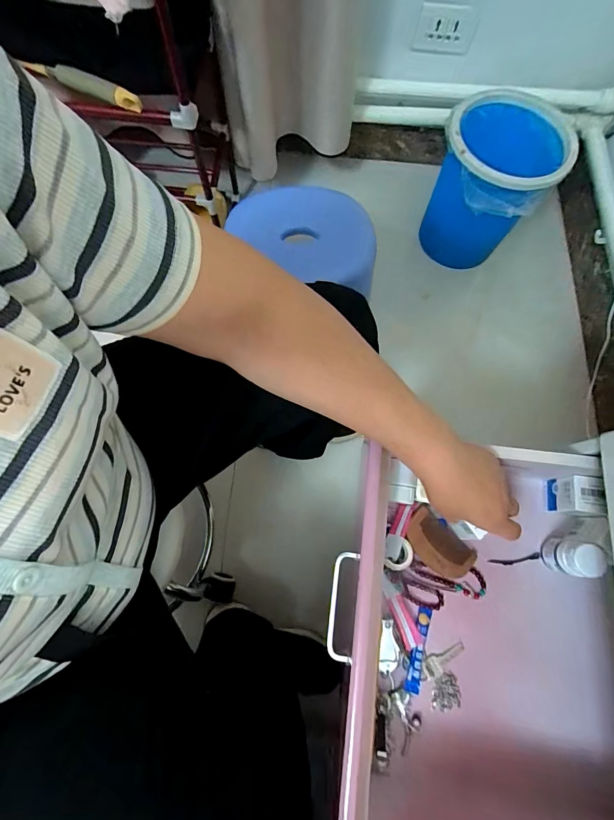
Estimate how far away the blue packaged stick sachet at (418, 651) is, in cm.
40.2
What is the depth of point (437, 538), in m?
0.424
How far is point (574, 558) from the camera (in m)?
0.377
